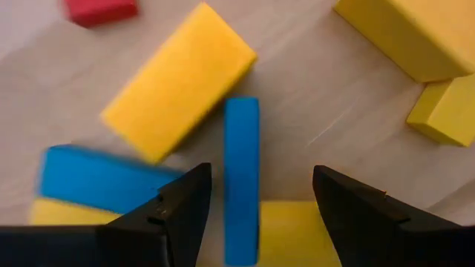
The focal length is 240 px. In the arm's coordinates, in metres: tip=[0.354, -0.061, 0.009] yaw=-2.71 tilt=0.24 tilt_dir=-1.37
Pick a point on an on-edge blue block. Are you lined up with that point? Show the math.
On-edge blue block: at (243, 170)
Spot straight below the gripper: (261, 177)
Offset right in the picture ≈ -0.010 m
Offset up in the picture ≈ 0.006 m
Picture right, in the arm's axes = (cos(yaw), sin(yaw)) = (cos(-2.71), sin(-2.71)) = (-0.908, -0.418)
Picture up, in the arm's axes = (-sin(yaw), cos(yaw)) = (0.418, -0.908)
Move = offset right · picture right + offset up · picture up = -0.010 · (-0.908, -0.418) + 0.006 · (0.418, -0.908) = (0.012, -0.001) m
Goal = tip + move = (0.354, -0.061) + (0.012, -0.001) = (0.366, -0.062) m
Length of the move = √(0.012² + (-0.001)²) = 0.012 m
Lined up (within 0.02 m)? 0.012 < 0.02, so yes
